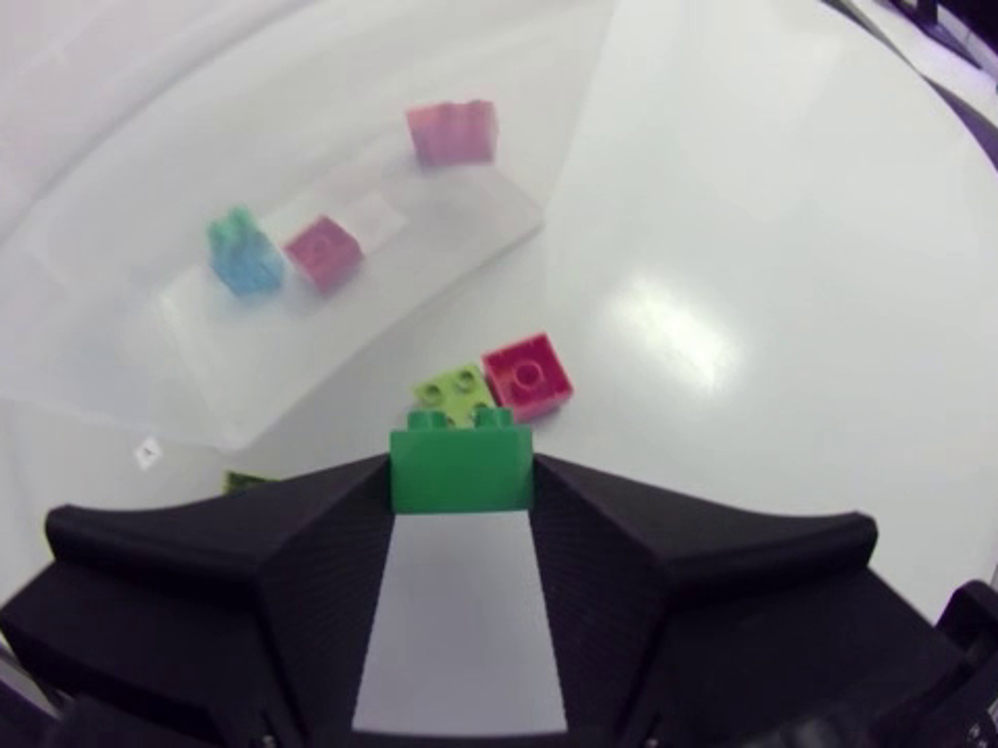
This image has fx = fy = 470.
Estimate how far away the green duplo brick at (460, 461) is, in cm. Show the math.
Real size ≈ 1.9 cm
Edges: (459, 427), (462, 512)
Size in pixels = √((462 − 459)² + (512 − 427)²) = 85 px
Depth = focal length × real size ÷ size in pixels = 470 × 1.9 ÷ 85 = 10.5 cm
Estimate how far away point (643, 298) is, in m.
0.245
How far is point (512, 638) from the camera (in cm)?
17.9
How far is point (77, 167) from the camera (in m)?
0.362
